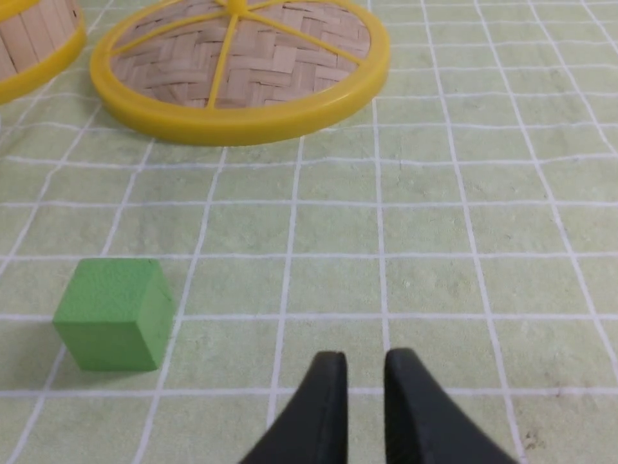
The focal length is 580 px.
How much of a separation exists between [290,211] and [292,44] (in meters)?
0.15

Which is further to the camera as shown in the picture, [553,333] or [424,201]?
[424,201]

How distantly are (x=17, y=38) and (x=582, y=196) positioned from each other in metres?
0.39

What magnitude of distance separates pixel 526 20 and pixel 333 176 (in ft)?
0.89

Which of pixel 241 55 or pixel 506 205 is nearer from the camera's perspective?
pixel 506 205

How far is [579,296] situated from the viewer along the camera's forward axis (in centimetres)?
27.4

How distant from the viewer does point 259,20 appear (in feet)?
1.42

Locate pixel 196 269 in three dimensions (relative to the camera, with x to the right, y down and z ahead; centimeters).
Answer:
(-5.7, 1.9, 30.1)

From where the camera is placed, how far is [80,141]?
390mm

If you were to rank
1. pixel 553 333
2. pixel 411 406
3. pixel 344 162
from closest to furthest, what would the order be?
pixel 411 406 → pixel 553 333 → pixel 344 162

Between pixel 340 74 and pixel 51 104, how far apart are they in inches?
8.02

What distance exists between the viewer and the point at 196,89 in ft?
1.29

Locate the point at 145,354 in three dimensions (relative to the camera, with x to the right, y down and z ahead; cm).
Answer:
(-6.8, 5.2, 24.9)

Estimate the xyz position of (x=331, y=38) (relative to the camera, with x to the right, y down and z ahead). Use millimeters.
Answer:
(17, -142, 432)

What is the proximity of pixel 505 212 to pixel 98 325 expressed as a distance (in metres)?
0.22

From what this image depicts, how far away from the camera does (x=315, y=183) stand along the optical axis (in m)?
0.34

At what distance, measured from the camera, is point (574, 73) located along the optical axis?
0.43m

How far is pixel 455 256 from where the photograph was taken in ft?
0.97

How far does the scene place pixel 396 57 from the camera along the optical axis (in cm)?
46.0

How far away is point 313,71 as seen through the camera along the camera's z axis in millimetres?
403

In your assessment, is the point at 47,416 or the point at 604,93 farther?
the point at 604,93

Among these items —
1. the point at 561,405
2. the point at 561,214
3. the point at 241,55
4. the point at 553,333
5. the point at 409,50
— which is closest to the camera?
the point at 561,405

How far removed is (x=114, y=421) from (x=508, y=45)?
0.40m
